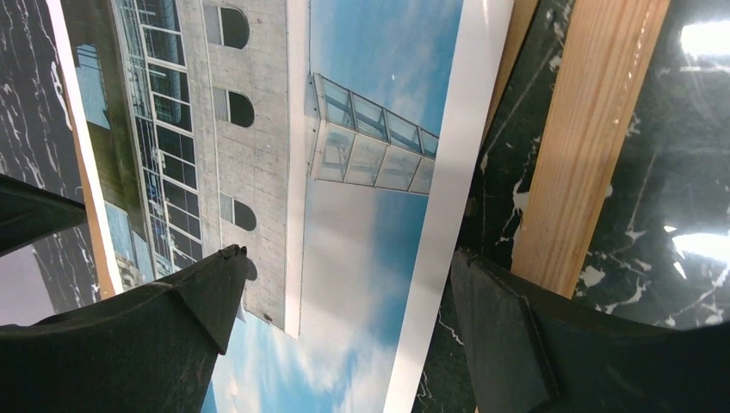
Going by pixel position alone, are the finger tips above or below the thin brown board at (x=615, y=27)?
below
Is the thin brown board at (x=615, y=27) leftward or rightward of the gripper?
right
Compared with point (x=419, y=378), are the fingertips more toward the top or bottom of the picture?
top
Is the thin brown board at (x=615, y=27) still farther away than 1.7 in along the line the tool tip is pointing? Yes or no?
no
